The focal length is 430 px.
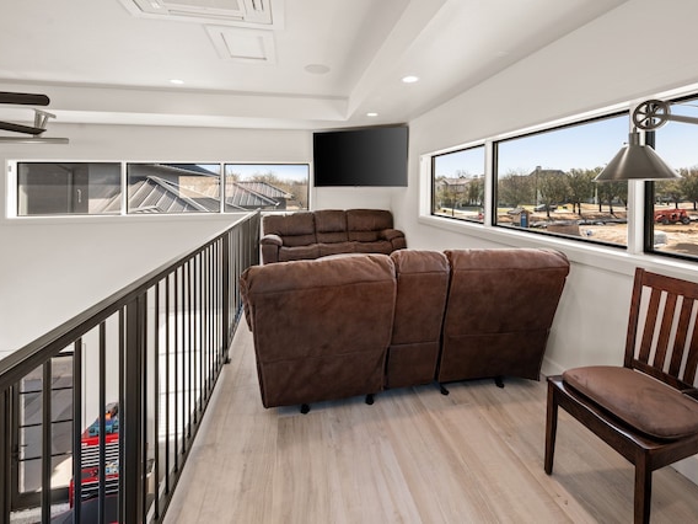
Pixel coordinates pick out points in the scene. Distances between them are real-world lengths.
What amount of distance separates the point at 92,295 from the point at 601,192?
6.30m

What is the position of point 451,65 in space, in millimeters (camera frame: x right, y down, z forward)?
(808, -1539, 3341)

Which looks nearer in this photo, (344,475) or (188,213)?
(344,475)

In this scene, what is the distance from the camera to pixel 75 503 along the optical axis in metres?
0.95

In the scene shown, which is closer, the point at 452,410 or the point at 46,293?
the point at 452,410

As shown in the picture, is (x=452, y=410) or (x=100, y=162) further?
(x=100, y=162)

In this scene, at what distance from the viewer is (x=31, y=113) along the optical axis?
16.8 feet

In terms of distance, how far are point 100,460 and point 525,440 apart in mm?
1844

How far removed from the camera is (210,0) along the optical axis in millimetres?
2829

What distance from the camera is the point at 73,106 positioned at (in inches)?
195

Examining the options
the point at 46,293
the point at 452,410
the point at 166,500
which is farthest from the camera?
the point at 46,293

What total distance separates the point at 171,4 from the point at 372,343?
2.58 metres

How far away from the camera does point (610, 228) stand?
106 inches

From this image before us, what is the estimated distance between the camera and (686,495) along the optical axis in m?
1.73

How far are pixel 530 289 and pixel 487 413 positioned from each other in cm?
73

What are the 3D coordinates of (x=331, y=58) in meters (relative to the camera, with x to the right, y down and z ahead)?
(-0.16, -1.91, 4.02)

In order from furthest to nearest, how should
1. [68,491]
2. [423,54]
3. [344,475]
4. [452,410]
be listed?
[68,491]
[423,54]
[452,410]
[344,475]

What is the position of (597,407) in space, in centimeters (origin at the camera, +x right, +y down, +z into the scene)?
(95, 55, 160)

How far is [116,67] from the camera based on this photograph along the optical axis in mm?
4249

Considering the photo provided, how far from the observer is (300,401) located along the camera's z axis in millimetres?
2323

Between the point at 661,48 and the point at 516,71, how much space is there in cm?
135

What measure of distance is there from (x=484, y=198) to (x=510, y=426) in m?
2.45

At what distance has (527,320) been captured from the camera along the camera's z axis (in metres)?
2.48
